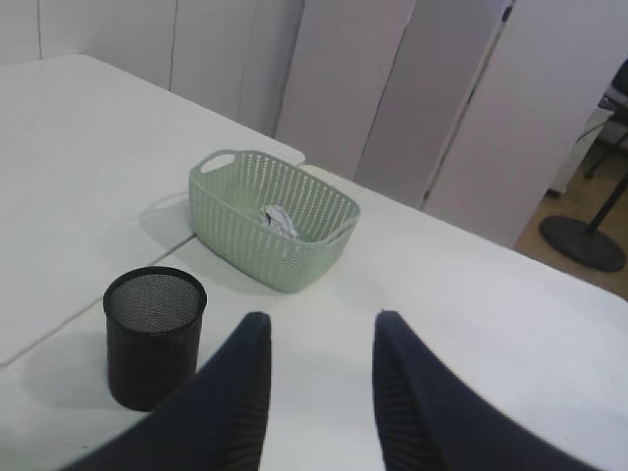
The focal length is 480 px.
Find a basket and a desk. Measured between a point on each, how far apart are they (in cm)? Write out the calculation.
Basket: pixel (266, 235), depth ≈ 55.4 cm
Desk: pixel (471, 324), depth ≈ 63.5 cm
Offset in the image plane ≈ 28.6 cm
Depth offset = 63.5 − 55.4 = 8.1 cm
Straight-line distance = √(offset in the image plane² + depth offset²) = √(28.6² + 8.1²) = 29.7 cm
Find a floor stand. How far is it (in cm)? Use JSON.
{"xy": [584, 239], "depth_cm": 227.9}
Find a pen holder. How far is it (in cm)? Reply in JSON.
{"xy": [154, 339], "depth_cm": 38.5}
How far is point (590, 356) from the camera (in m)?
0.636
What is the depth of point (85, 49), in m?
1.070
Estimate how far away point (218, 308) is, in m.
0.555
